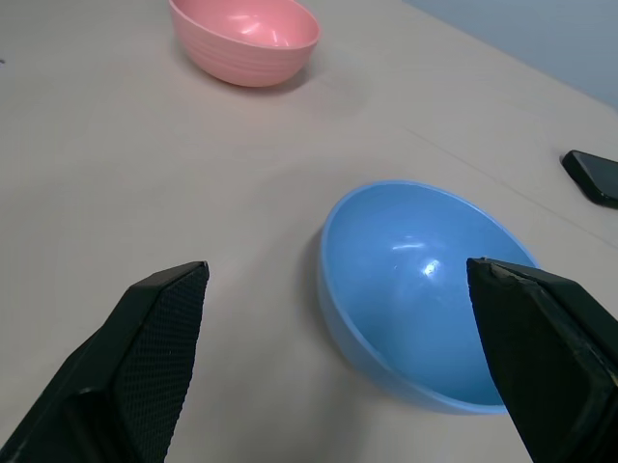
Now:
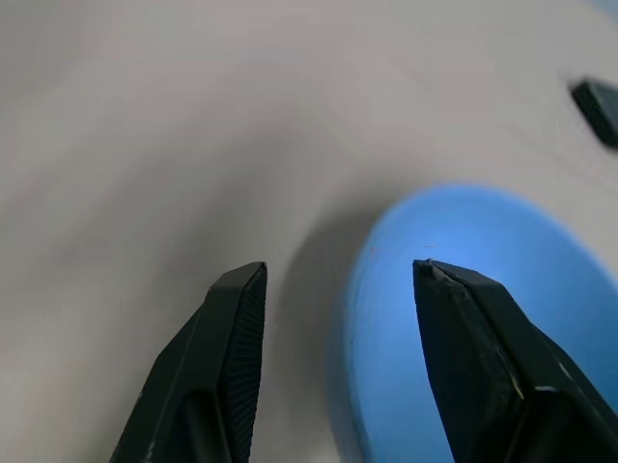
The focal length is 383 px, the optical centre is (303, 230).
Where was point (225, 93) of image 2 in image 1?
[281, 148]
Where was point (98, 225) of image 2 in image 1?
[197, 206]
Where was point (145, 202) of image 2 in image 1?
[224, 199]
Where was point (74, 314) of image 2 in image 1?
[179, 246]
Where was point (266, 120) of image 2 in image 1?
[305, 164]
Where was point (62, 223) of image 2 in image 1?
[179, 203]
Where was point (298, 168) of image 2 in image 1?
[324, 193]
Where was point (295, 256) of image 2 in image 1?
[314, 240]
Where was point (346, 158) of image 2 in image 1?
hidden
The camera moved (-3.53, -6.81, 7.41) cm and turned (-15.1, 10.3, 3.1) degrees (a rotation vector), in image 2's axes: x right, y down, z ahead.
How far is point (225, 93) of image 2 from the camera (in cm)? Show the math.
Same point in image 1: (281, 148)
Lens distortion: small
Without the rotation = (281, 148) rotated by (15.1, -10.3, -3.1) degrees = (196, 32)
Parallax in y = 32 - 93 = -61 px
Pixels from centre = 32 - 230 = -198 px
Depth = (focal length * move down - pixels from centre * move ahead) / parallax = (383 * (-6.81) - (-198) * 7.41) / (-61) = (-2608.23 - (-1467.18)) / (-61) = -1141.05 / (-61) = 18.7 cm
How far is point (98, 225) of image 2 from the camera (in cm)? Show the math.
Same point in image 1: (197, 206)
Lens distortion: small
Without the rotation = (197, 206) rotated by (15.1, -10.3, -3.1) degrees = (105, 103)
Parallax in y = 103 - 225 = -122 px
Pixels from centre = 103 - 230 = -127 px
Depth = (focal length * move down - pixels from centre * move ahead) / parallax = (383 * (-6.81) - (-127) * 7.41) / (-122) = (-2608.23 - (-941.07)) / (-122) = -1667.16 / (-122) = 13.7 cm
